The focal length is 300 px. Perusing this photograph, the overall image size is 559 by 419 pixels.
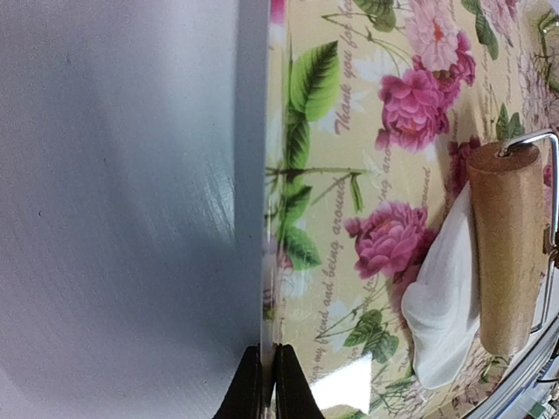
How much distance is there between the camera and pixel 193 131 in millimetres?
75

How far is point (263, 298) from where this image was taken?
90mm

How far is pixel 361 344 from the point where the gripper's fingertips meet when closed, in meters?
0.039

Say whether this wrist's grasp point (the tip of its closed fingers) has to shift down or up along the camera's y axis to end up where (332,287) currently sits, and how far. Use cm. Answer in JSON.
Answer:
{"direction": "up", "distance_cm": 2.3}

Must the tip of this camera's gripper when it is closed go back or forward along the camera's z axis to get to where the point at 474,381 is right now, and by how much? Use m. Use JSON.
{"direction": "forward", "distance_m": 0.077}

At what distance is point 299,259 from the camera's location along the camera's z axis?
0.091 metres

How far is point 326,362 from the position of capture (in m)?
0.106

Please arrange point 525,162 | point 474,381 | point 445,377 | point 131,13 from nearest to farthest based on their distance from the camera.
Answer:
point 131,13 → point 525,162 → point 445,377 → point 474,381

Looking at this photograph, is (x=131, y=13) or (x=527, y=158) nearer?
(x=131, y=13)

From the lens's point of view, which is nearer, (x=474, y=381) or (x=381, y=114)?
(x=381, y=114)

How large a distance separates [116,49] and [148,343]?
3.48 inches

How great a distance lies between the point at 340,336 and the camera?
104 mm

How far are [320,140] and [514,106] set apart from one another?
12.7 centimetres

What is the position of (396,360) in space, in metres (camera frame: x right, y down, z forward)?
(0.059, 0.074, 0.120)

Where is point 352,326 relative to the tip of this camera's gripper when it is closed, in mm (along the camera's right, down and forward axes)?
(30, -5, 11)

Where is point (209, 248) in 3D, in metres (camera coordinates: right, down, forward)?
(-0.018, 0.013, 0.083)

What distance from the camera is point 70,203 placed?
0.069 m

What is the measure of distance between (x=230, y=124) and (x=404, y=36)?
2.82 inches

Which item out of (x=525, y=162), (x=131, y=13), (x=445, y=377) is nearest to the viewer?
(x=131, y=13)

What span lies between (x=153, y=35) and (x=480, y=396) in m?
0.304

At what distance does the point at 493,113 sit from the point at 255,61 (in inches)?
4.64

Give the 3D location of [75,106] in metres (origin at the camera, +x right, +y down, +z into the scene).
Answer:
(-0.052, -0.026, 0.064)

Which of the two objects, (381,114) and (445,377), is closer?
(381,114)

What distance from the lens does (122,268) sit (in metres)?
0.077

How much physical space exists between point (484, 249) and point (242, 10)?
12.3 centimetres

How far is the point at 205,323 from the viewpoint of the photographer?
3.47 inches

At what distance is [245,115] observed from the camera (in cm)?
7.7
